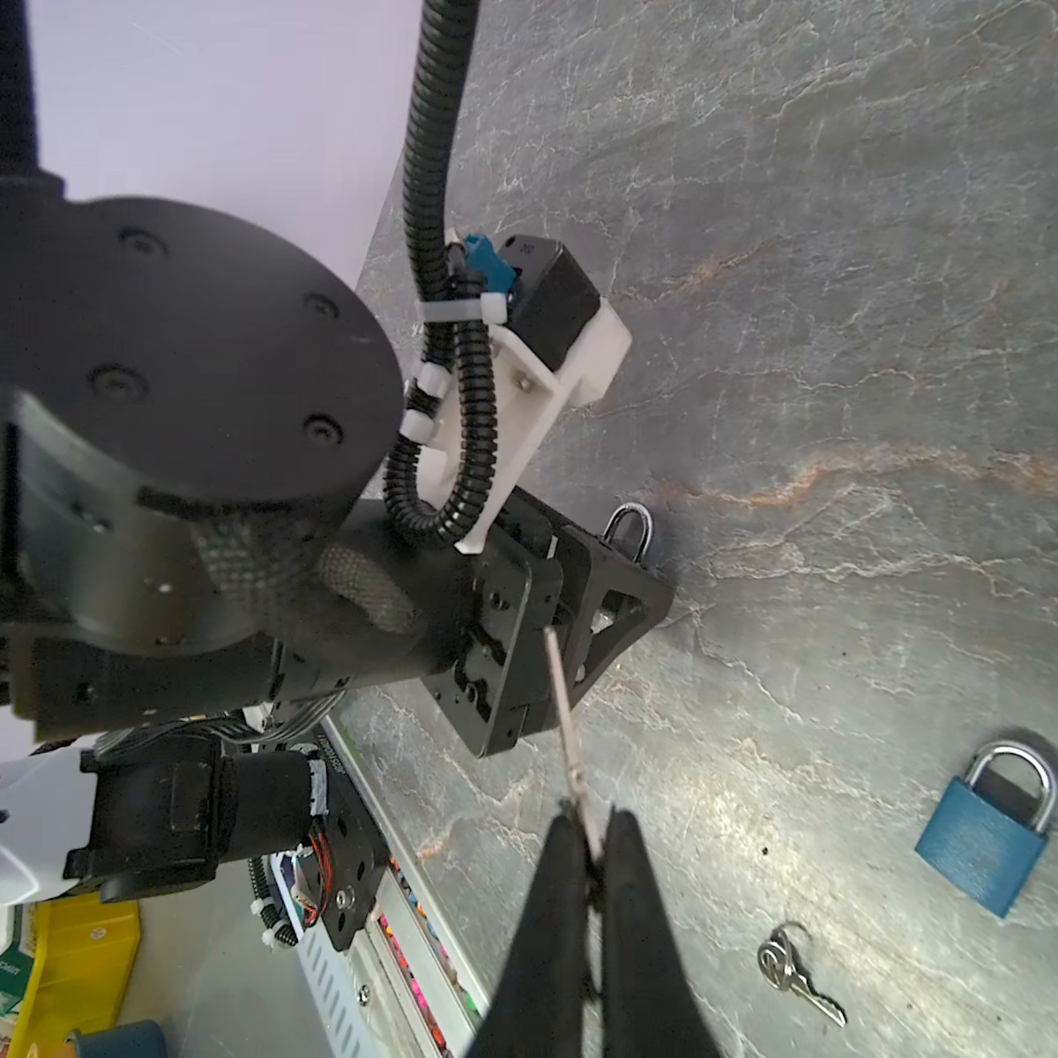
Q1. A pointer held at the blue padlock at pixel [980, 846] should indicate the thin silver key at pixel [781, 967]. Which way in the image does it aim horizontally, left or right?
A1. left

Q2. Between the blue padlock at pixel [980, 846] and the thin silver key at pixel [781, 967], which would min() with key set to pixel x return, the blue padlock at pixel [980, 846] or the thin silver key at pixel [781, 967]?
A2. the thin silver key

